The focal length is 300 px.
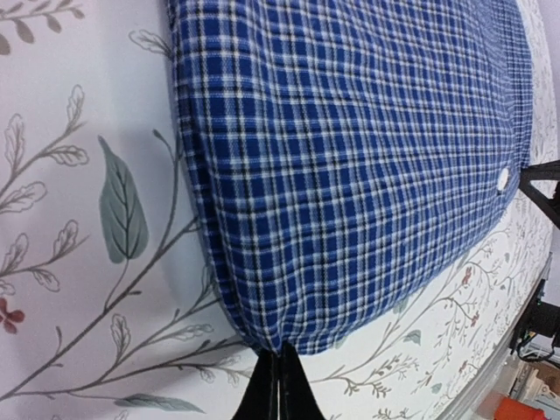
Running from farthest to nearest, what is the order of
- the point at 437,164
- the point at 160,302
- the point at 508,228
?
the point at 508,228, the point at 437,164, the point at 160,302

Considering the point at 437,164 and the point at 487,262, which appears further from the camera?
the point at 487,262

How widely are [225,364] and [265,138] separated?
8.1 centimetres

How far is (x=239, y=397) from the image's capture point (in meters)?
0.103

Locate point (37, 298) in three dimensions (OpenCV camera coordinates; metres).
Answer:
(-0.070, 0.027, 0.064)

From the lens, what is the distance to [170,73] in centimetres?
7.7

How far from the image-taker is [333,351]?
0.412ft

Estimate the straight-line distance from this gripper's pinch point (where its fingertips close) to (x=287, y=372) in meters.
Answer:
0.021

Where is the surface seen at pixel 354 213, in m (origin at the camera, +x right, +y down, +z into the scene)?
(0.024, 0.002, 0.090)

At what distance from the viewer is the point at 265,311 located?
0.274 ft

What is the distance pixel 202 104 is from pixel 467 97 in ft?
0.377

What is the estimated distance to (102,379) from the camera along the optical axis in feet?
0.249

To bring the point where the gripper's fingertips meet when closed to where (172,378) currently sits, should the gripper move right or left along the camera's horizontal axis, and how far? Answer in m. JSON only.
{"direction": "left", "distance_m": 0.037}

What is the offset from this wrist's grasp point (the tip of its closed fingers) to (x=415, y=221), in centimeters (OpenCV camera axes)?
(5.0, -4.6, 0.7)

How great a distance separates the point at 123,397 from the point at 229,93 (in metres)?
0.104

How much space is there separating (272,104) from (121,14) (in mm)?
53

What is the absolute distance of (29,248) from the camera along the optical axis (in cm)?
6.2

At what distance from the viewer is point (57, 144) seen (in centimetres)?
6.4

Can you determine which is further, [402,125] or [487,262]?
[487,262]

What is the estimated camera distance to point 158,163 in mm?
79

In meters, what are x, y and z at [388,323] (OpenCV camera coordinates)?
(0.060, 0.063, 0.145)

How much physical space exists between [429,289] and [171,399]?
0.498 ft

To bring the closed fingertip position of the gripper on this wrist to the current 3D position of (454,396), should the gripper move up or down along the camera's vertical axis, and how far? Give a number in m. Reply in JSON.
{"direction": "down", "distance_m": 0.166}

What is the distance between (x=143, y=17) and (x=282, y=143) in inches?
2.22

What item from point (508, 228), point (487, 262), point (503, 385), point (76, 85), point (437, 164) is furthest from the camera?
point (503, 385)

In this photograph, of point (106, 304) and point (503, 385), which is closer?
point (106, 304)

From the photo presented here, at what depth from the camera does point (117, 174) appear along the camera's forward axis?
0.074 m
